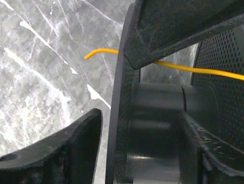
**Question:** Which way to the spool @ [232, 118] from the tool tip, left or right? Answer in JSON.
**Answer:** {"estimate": "right"}

